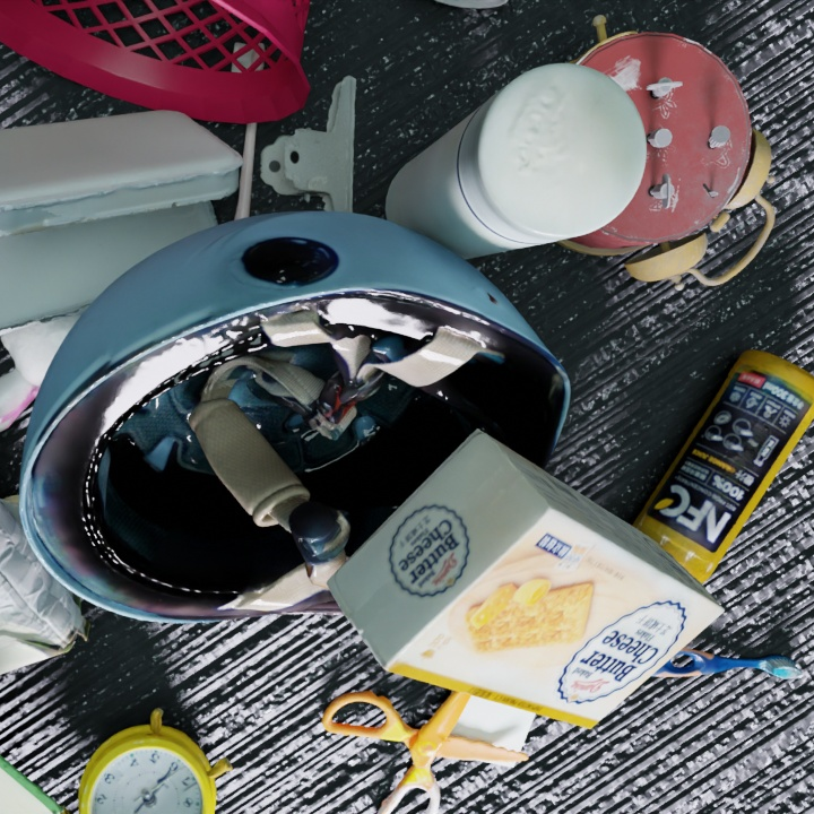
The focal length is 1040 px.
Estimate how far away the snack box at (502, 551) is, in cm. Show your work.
Edges: (412, 493), (623, 701)
Actual span ≈ 14.8 cm
Span in the image = √((623 - 412)² + (701 - 493)²) = 296 px
Distance = focal length · actual span / span in the image = 1040 · 14.8 / 296 = 52.0 cm
